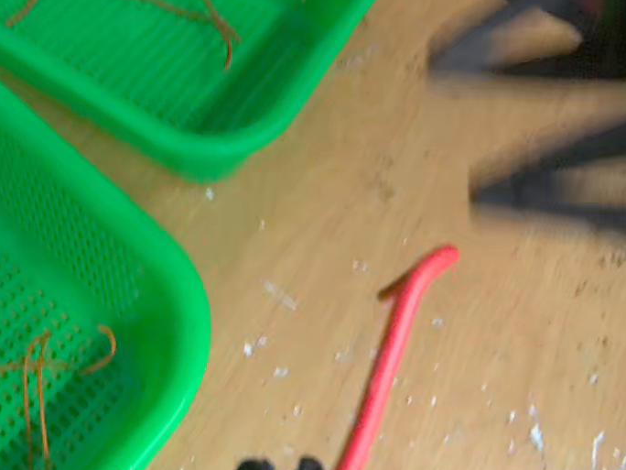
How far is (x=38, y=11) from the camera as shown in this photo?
1.621 feet

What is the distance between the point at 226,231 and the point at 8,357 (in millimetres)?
159

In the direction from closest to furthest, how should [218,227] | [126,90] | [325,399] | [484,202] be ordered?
[484,202] → [325,399] → [218,227] → [126,90]

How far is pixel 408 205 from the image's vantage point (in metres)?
0.486

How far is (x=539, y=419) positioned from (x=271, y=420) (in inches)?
6.96

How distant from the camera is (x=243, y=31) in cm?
52.5

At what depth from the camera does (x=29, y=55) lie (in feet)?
1.198

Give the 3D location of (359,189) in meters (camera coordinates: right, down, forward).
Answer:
(0.035, -0.036, 0.484)

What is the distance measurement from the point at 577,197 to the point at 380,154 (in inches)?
13.01

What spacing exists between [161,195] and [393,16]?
282mm

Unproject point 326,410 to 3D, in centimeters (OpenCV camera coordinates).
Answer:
(0.7, 10.1, 40.9)

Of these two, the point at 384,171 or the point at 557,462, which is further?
the point at 384,171

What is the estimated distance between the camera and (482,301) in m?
0.463

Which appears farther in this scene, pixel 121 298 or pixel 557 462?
pixel 557 462

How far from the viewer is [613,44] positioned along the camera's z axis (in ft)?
0.657

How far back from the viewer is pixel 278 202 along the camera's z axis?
465 mm

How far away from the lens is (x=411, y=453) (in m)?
0.408

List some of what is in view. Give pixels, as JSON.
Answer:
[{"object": "red cable", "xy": [382, 386]}]
